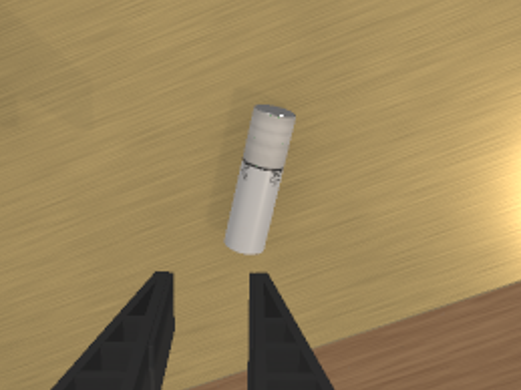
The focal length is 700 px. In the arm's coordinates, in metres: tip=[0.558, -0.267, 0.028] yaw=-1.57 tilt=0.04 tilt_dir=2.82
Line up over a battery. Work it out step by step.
Battery: pixel (260, 177)
Where the gripper would land: (227, 196)
Error right in the picture: about 0.011 m
Error up in the picture: about 0.012 m
Picture right, in the arm's axes = (cos(yaw), sin(yaw)) = (cos(-1.57), sin(-1.57)) = (0.001, -1.000)
Picture up, in the arm's axes = (-sin(yaw), cos(yaw)) = (1.000, 0.001)
Move = error right * picture right + error up * picture up = 0.011 * (0.001, -1.000) + 0.012 * (1.000, 0.001) = (0.012, -0.011) m
Goal = tip + move = (0.558, -0.267) + (0.012, -0.011) = (0.570, -0.278) m
Length of the move = sqrt(0.012^2 + (-0.011)^2) = 0.016 m
Lined up before moving (within 0.02 m)? 0.016 < 0.02, so yes
